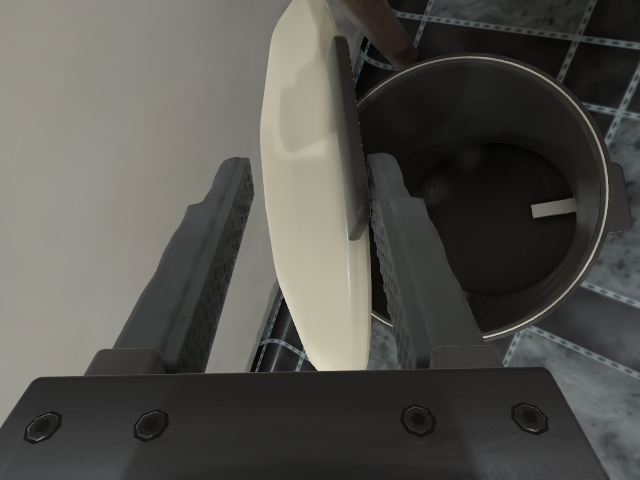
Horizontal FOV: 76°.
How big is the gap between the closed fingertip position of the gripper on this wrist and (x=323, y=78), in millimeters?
40

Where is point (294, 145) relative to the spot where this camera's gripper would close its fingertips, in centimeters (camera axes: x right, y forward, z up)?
(-0.7, 1.2, 1.5)

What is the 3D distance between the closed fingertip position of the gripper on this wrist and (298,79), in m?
0.046

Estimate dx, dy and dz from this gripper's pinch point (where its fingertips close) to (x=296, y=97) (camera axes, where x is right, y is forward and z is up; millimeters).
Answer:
(-6, 13, 36)

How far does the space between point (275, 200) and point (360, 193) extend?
0.272ft

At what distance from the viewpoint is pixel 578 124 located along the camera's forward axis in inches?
12.52

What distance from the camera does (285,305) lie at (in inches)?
32.50

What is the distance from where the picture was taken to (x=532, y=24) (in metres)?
0.627

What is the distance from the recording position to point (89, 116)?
0.382 meters

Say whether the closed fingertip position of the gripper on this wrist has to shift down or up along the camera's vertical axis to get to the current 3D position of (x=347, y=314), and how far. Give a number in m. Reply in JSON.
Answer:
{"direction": "down", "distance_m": 0.059}

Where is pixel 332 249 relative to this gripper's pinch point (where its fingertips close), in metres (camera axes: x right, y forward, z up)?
(0.010, 0.004, -0.030)

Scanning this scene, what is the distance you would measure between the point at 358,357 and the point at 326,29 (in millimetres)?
149

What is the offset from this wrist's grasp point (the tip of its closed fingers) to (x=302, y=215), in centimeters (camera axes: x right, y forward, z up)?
(-0.3, 1.3, -1.6)

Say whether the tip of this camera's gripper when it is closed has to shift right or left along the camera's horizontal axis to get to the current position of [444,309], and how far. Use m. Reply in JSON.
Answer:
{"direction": "right", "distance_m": 0.031}

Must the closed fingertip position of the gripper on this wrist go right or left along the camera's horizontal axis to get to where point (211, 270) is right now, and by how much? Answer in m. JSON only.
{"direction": "left", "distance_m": 0.023}

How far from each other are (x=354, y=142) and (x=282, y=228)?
8.0 cm

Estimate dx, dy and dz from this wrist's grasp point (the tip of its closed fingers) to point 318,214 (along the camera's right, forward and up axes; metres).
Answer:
(0.004, 0.005, -0.016)

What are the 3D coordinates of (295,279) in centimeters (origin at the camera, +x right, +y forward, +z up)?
(-1.2, 20.7, -2.0)

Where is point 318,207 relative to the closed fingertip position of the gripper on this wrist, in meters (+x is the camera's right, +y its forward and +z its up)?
(0.004, 0.005, -0.013)

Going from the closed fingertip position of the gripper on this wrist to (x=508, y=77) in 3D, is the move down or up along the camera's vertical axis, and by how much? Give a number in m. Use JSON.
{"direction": "up", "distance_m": 0.112}
